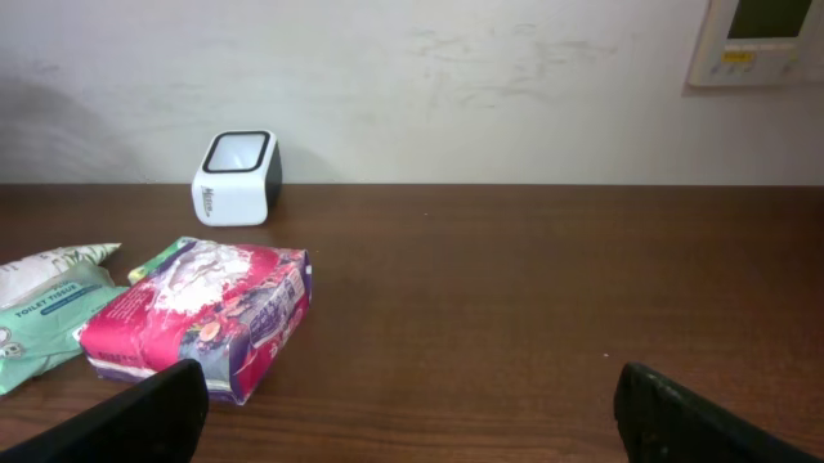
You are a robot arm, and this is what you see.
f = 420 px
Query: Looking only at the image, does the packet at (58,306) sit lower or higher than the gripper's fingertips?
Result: Higher
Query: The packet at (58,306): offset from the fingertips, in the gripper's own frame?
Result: Left: 10.9 inches / down: 4.7 inches / forward: 7.7 inches
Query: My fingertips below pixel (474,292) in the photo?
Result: Yep
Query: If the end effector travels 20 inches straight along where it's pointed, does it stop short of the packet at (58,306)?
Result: Nope
